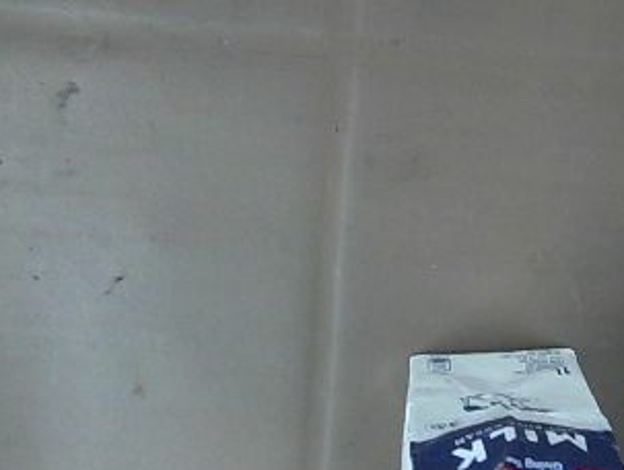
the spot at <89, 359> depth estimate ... 445 mm
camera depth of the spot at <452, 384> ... 383 mm
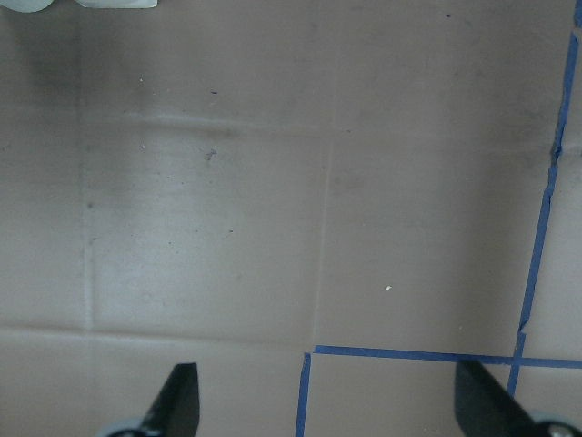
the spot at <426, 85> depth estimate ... 418 mm
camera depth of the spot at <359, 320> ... 464 mm
